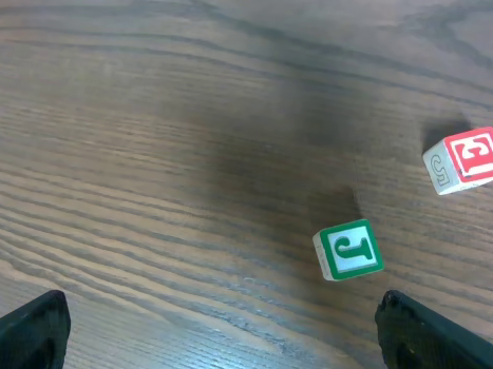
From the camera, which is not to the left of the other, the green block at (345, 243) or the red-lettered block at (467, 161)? the red-lettered block
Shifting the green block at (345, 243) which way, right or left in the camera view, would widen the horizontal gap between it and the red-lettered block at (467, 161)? left
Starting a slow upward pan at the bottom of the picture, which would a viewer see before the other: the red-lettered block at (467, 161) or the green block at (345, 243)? the green block
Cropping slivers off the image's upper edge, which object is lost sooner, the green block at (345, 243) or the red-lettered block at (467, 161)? the red-lettered block
